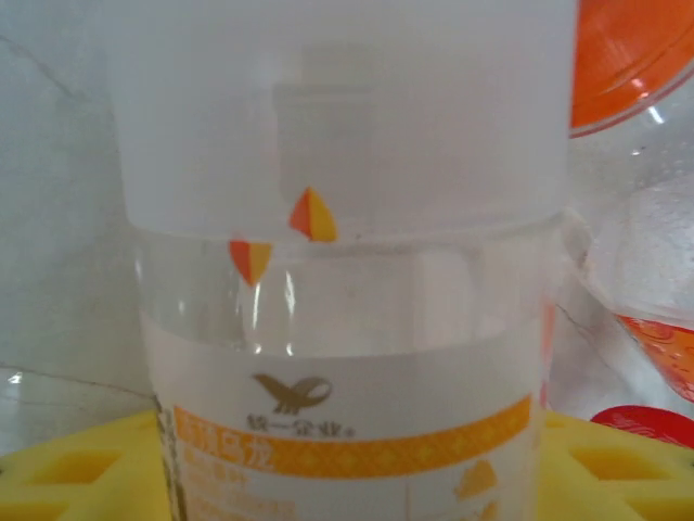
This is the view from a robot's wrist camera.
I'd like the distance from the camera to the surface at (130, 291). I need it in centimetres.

~8.1 cm

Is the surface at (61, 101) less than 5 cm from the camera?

No

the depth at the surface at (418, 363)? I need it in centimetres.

~5.0 cm

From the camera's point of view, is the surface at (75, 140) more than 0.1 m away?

No

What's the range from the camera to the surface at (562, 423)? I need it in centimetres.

~7.6 cm

